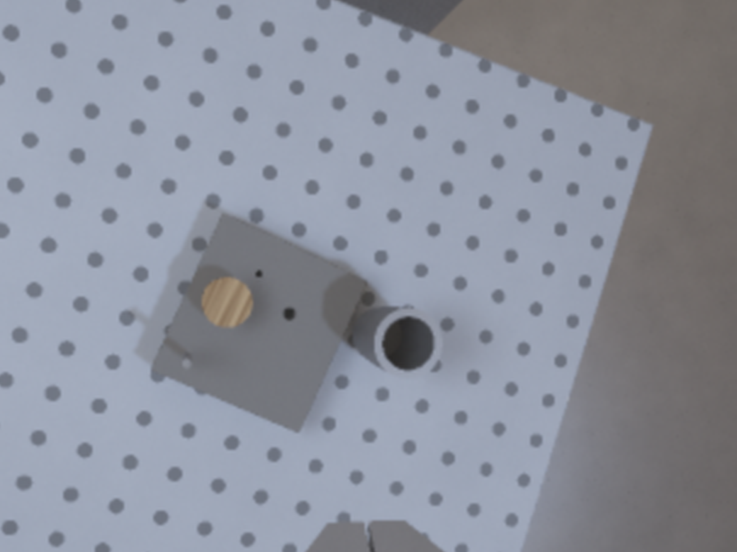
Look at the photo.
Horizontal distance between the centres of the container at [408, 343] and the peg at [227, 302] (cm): 9.2
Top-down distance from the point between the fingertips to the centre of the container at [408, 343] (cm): 7.9
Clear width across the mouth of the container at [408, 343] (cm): 2.7
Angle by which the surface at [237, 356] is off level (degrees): 0
